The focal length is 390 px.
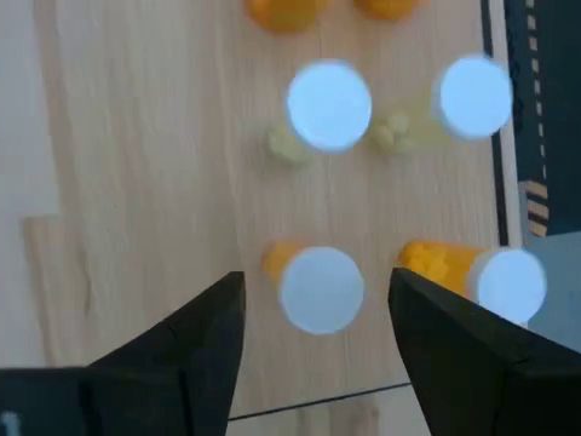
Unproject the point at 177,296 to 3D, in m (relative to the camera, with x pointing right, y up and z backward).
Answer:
(-0.049, -0.034, -0.169)

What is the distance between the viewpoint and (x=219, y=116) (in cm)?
17.0

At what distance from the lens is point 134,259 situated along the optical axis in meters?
0.165

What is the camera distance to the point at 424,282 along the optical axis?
97 millimetres

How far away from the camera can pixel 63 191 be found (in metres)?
0.199

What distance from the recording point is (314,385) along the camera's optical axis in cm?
18.3

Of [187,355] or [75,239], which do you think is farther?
[75,239]

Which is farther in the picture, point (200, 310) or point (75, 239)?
point (75, 239)

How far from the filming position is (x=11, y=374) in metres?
0.034

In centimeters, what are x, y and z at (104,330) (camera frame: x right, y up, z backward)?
(-7.9, -4.8, -16.4)

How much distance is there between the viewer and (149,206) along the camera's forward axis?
165 millimetres

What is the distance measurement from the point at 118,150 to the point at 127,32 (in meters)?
0.049

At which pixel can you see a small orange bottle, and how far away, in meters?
(321,288), 0.116 meters

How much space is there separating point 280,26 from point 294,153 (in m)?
0.055

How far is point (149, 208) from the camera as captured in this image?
16.5cm

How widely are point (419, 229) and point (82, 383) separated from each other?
173 mm

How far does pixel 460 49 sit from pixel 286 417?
7.64 inches

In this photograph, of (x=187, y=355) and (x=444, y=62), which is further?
(x=444, y=62)
